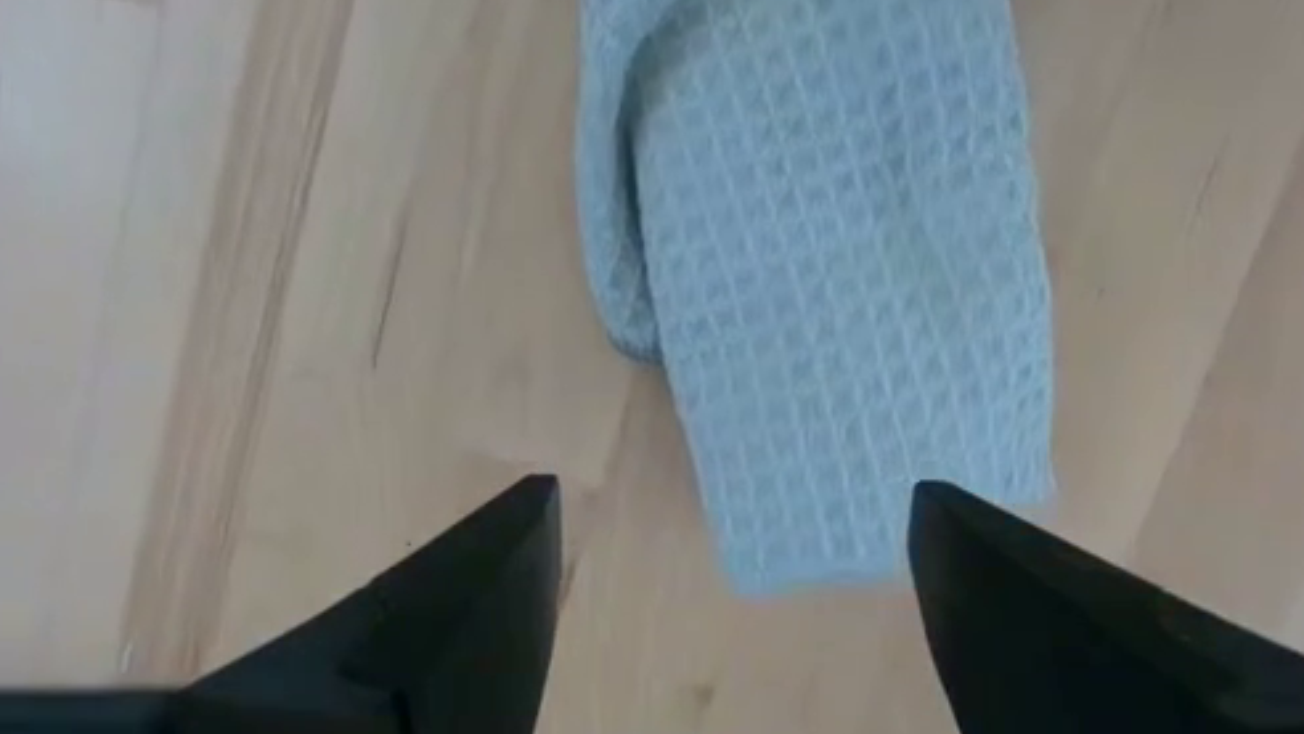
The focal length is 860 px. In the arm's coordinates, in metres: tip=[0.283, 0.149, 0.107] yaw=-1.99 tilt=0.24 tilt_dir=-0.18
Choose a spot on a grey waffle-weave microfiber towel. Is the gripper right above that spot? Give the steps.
Grey waffle-weave microfiber towel: pixel (809, 186)
Going straight down, the gripper lands at: (733, 418)
Offset right in the picture ≈ 0.017 m
Offset up in the picture ≈ 0.053 m
Picture right, in the arm's axes = (cos(yaw), sin(yaw)) = (cos(-1.99), sin(-1.99)) = (-0.407, -0.913)
Picture up, in the arm's axes = (-sin(yaw), cos(yaw)) = (0.913, -0.407)
Move = offset right × picture right + offset up × picture up = 0.017 × (-0.407, -0.913) + 0.053 × (0.913, -0.407) = (0.041, -0.037) m
New position = tip + move = (0.283, 0.149) + (0.041, -0.037) = (0.324, 0.112) m
Length of the move = √(0.041² + (-0.037)²) = 0.055 m
Lined up (within 0.02 m)? 0.055 ≥ 0.02, so no
